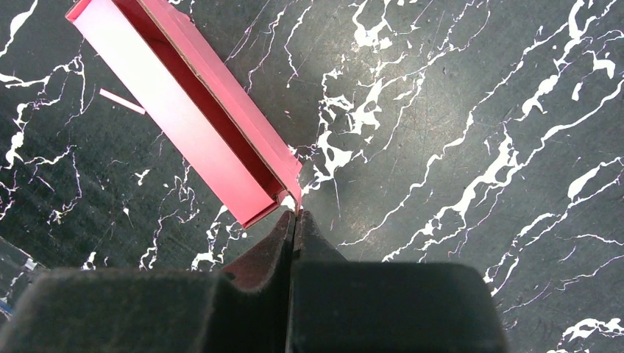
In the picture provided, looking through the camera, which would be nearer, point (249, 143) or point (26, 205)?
point (249, 143)

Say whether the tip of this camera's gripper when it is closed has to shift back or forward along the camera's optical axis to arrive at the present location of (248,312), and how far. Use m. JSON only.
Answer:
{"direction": "back", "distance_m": 0.102}

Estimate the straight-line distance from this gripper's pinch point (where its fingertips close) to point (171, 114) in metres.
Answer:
0.076

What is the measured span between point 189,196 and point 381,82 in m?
0.167

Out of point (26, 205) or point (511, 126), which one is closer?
point (511, 126)

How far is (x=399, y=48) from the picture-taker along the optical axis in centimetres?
20.8

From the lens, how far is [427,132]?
222mm

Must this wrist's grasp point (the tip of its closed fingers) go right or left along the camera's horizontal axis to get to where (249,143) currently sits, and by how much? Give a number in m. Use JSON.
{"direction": "left", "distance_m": 0.023}

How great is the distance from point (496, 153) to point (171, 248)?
26.0 centimetres

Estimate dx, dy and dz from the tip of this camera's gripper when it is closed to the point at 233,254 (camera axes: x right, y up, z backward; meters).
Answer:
(-0.057, -0.044, -0.111)

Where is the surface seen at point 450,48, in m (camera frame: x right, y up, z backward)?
(0.090, 0.085, -0.206)

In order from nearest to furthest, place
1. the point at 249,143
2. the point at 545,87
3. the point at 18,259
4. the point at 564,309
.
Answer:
the point at 249,143 → the point at 545,87 → the point at 564,309 → the point at 18,259

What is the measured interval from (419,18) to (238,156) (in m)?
0.147

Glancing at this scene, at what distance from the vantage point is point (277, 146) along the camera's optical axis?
0.211 metres

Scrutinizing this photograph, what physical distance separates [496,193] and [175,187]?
0.789ft

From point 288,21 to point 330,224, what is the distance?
0.146m

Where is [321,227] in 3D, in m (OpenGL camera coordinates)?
(0.007, -0.037, -0.248)

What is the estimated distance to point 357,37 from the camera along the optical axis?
0.208m

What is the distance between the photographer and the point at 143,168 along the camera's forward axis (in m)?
0.245

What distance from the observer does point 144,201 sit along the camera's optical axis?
0.253m

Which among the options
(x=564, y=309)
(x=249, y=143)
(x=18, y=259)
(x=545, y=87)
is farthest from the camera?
(x=18, y=259)

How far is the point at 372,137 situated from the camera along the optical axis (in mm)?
226

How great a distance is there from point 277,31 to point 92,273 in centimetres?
20.8

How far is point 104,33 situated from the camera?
0.140 metres

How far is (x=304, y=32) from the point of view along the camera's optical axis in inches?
8.25

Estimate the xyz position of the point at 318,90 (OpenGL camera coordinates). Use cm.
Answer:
(0.4, 6.1, -22.0)

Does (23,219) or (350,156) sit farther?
(23,219)
